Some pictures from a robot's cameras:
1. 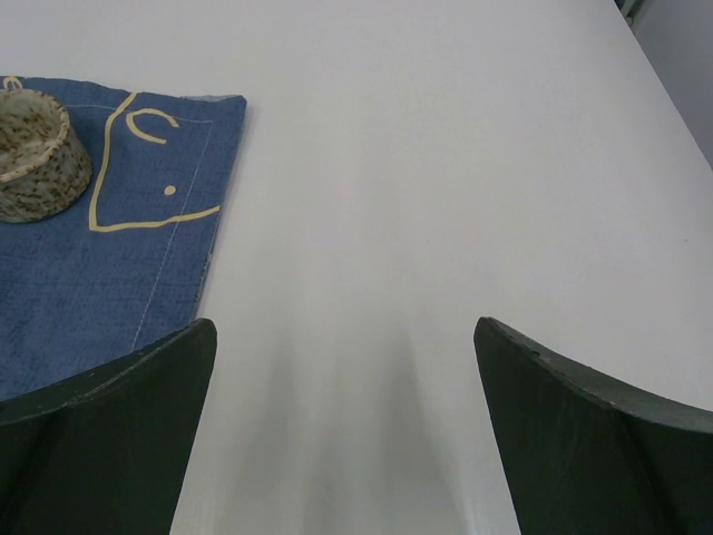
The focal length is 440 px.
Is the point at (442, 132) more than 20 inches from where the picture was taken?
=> no
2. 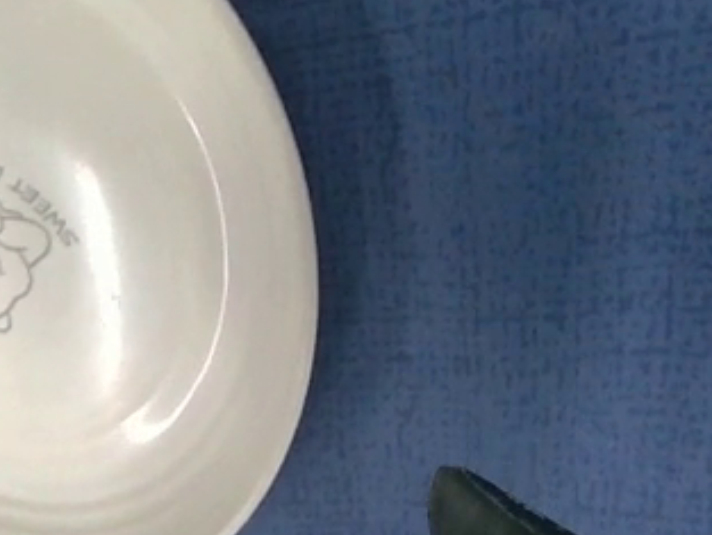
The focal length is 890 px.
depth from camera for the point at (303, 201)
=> The camera is 7.2 inches from the point at (303, 201).
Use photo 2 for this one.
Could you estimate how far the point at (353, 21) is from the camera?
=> 7.6 inches.
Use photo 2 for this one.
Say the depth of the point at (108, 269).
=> Maybe 8.7 inches.
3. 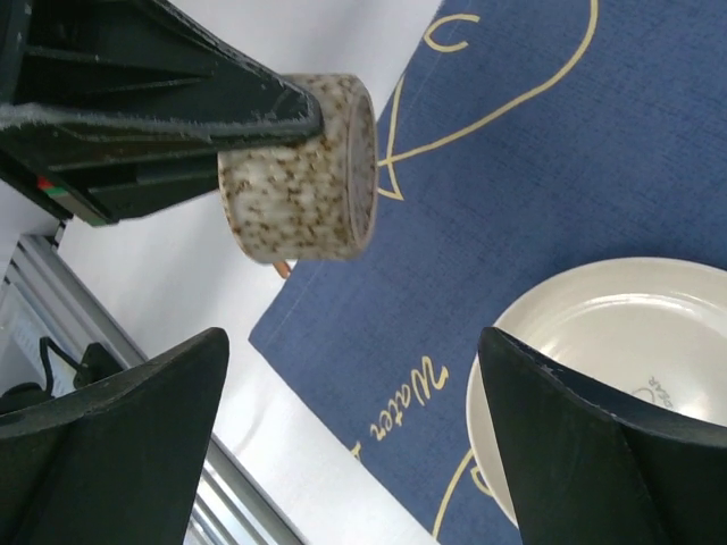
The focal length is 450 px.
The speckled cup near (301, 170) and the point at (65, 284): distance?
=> My estimate is 21.7 inches.
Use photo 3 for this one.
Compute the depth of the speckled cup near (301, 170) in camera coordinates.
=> Estimated at 5.4 inches.
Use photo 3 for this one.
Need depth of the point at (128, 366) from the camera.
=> Roughly 19.5 inches from the viewpoint.
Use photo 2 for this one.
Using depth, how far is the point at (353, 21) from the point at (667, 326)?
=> Around 3.6 inches, point to point.
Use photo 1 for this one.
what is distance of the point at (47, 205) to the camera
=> Around 9.5 inches.
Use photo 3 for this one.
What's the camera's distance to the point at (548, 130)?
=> Approximately 11.5 inches.
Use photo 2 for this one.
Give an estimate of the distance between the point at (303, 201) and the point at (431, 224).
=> Roughly 1.3 inches.
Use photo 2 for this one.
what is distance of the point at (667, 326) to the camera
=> 7.6 inches, roughly.
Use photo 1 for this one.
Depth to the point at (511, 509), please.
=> 7.3 inches or so.
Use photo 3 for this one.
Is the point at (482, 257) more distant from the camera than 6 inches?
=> yes
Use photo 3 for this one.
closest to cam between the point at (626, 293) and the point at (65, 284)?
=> Pretty sure it's the point at (626, 293).
